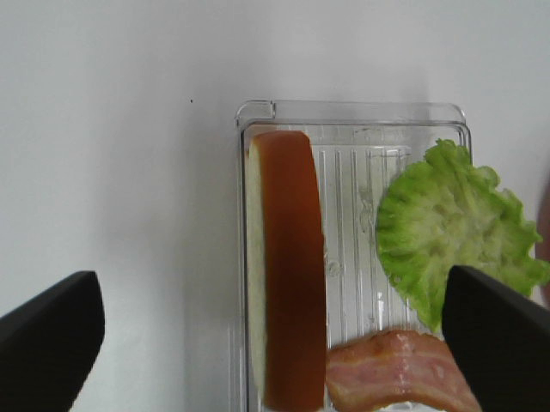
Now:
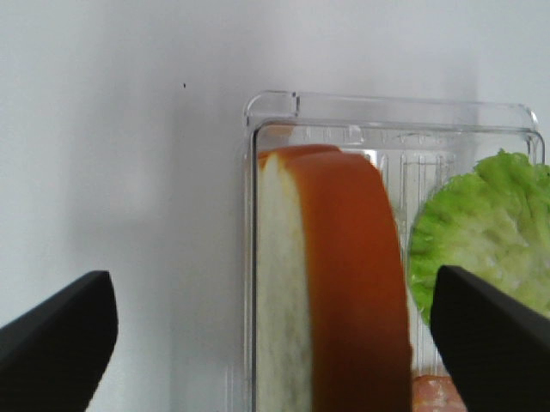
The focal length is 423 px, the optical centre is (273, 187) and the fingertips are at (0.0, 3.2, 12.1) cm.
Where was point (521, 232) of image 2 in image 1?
[456, 202]
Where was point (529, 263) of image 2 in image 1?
[465, 227]
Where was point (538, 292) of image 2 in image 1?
[472, 248]
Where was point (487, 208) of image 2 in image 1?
[435, 187]
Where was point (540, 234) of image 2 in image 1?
[468, 202]
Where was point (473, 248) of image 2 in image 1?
[427, 221]
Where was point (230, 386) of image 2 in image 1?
[232, 338]
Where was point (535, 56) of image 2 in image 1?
[471, 64]
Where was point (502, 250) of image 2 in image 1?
[446, 219]
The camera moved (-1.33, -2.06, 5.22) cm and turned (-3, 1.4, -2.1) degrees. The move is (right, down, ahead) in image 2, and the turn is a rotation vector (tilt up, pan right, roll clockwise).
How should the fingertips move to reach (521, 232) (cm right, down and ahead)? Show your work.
In image 1: (456, 202)
Lens distortion: small
With the camera's turn undone = (456, 202) rotated by (3, -1.4, 2.1) degrees = (443, 186)
Disparity in x = 443 - 521 = -78 px
Pixels from centre = 443 - 273 = 170 px
Depth = (focal length × move right - pixels from centre × move ahead) / disparity = (423 × (-1.33) - 170 × 5.22) / (-78) = (-562.59 - 887.4) / (-78) = -1449.99 / (-78) = 18.6 cm
Right of the camera = (x - centre x) × depth / focal length = (521 - 273) × 18.6 / 423 = 10.9 cm
Down from the camera = (y - centre y) × depth / focal length = (232 - 187) × 18.6 / 423 = 2.0 cm
From the fingertips = (right, down, depth) - fingertips = (10.9, 2.0, 18.6) - (0.0, 3.2, 12.1) = (10.9, -1.2, 6.5) cm
If I closed now, would that point be between the fingertips? no
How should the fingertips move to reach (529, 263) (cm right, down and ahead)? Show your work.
In image 1: (465, 227)
Lens distortion: small
With the camera's turn undone = (465, 227) rotated by (3, -1.4, 2.1) degrees = (451, 211)
Disparity in x = 451 - 529 = -78 px
Pixels from centre = 451 - 273 = 178 px
Depth = (focal length × move right - pixels from centre × move ahead) / disparity = (423 × (-1.33) - 178 × 5.22) / (-78) = (-562.59 - 929.16) / (-78) = -1491.75 / (-78) = 19.1 cm
Right of the camera ≈ 11.4 cm
Down from the camera ≈ 3.4 cm
From the fingertips = (right, down, depth) - fingertips = (11.4, 3.4, 19.1) - (0.0, 3.2, 12.1) = (11.4, 0.2, 7.0) cm
If I closed now, would that point be between the fingertips? no
